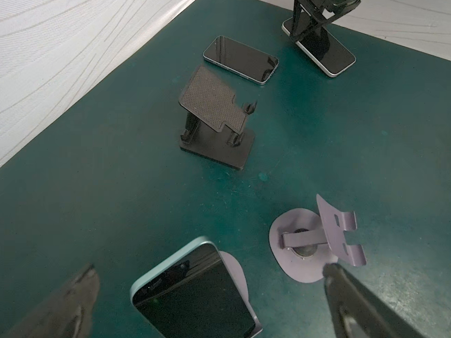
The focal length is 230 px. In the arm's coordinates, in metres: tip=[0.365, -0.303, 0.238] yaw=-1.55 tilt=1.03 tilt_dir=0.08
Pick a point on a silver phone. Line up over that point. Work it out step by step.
Silver phone: pixel (185, 295)
Going straight down, the gripper lands at: (221, 291)
Gap right in the image ~ -0.027 m
Gap up in the image ~ -0.002 m
Image right, in the arm's axes = (cos(yaw), sin(yaw)) = (cos(-1.55), sin(-1.55)) = (0.021, -1.000)
Image up, in the arm's axes = (-sin(yaw), cos(yaw)) = (1.000, 0.021)
Move = gap right * image right + gap up * image up = -0.027 * (0.021, -1.000) + (-0.002) * (1.000, 0.021) = (-0.003, 0.027) m
New position = tip + move = (0.365, -0.303) + (-0.003, 0.027) = (0.362, -0.276) m
Length of the move = sqrt((-0.003)**2 + 0.027**2) = 0.027 m
Lined up before the move (within 0.02 m)? 0.027 >= 0.02, so no
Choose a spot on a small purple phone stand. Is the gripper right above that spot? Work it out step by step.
Small purple phone stand: pixel (307, 237)
Going straight down, the gripper lands at: (221, 291)
Gap right in the image ~ 0.105 m
Gap up in the image ~ 0.055 m
Image right, in the arm's axes = (cos(yaw), sin(yaw)) = (cos(-1.55), sin(-1.55)) = (0.021, -1.000)
Image up, in the arm's axes = (-sin(yaw), cos(yaw)) = (1.000, 0.021)
Move = gap right * image right + gap up * image up = 0.105 * (0.021, -1.000) + 0.055 * (1.000, 0.021) = (0.057, -0.104) m
New position = tip + move = (0.365, -0.303) + (0.057, -0.104) = (0.422, -0.407) m
Length of the move = sqrt(0.057**2 + (-0.104)**2) = 0.119 m
Lined up (within 0.02 m)? 0.119 >= 0.02, so no
